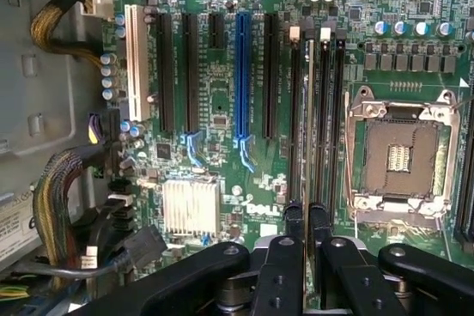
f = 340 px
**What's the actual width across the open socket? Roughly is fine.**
3 inches

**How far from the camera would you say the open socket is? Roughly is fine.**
10 inches

